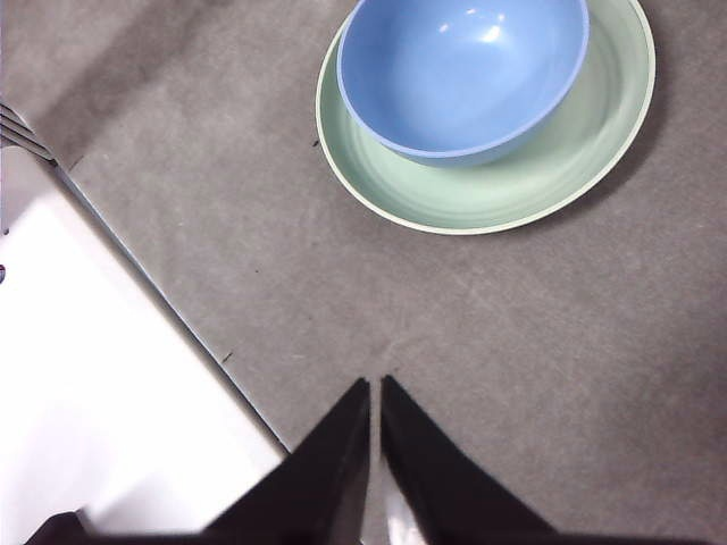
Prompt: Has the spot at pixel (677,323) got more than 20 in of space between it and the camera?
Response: no

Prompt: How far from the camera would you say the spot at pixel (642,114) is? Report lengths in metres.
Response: About 0.275 m from the camera.

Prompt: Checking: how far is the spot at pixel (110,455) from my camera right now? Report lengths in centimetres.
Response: The spot at pixel (110,455) sits about 33.8 cm away.

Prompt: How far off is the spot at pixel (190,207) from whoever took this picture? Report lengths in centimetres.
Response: 37.5 cm, roughly.

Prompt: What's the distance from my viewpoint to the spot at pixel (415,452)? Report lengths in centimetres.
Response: About 8.6 cm.

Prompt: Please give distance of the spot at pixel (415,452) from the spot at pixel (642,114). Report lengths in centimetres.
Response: It comes to 26.0 cm.

